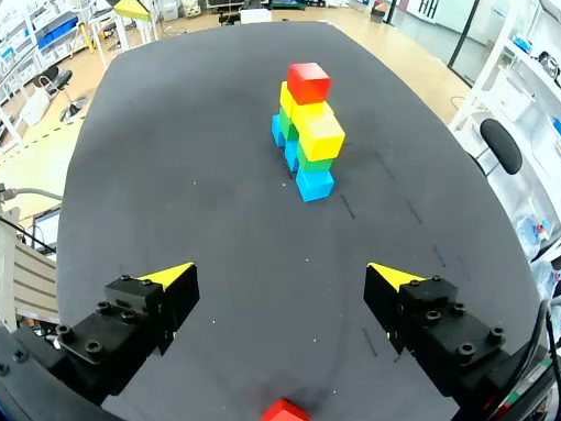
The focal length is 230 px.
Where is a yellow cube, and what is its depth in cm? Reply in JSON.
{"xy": [322, 135], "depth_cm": 19.1}
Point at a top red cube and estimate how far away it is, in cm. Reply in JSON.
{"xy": [308, 82], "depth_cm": 19.1}
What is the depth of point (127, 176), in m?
0.251
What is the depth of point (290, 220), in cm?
24.3
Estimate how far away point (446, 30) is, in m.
2.263
